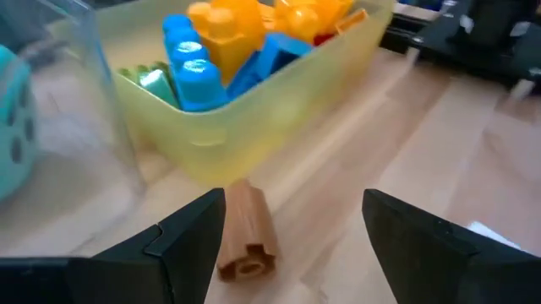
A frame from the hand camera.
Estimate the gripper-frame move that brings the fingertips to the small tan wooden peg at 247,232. 22 millimeters left; 22 millimeters down; 10 millimeters forward
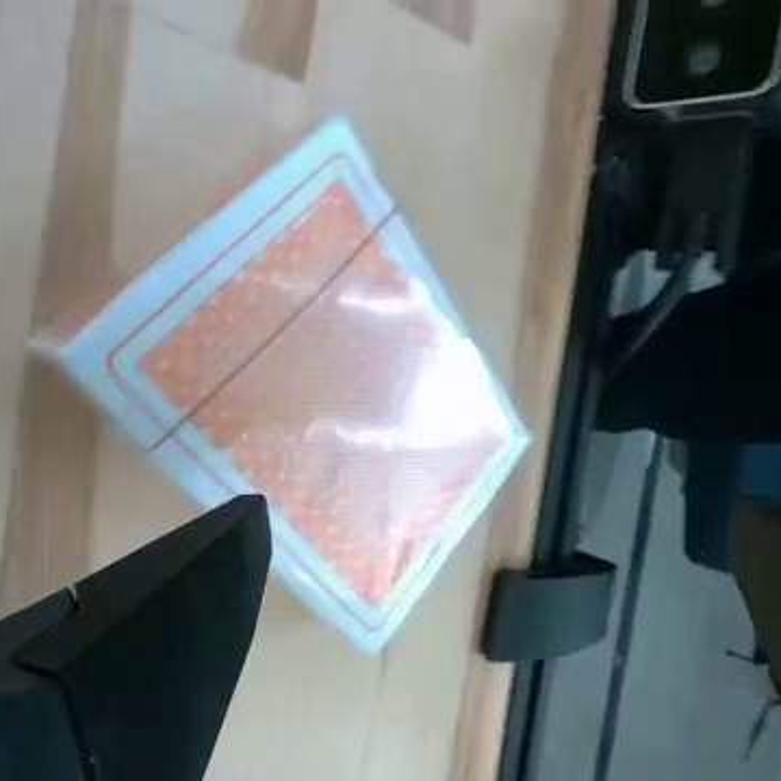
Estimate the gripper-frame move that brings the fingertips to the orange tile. 39 millimeters left; 11 millimeters up; 34 millimeters forward
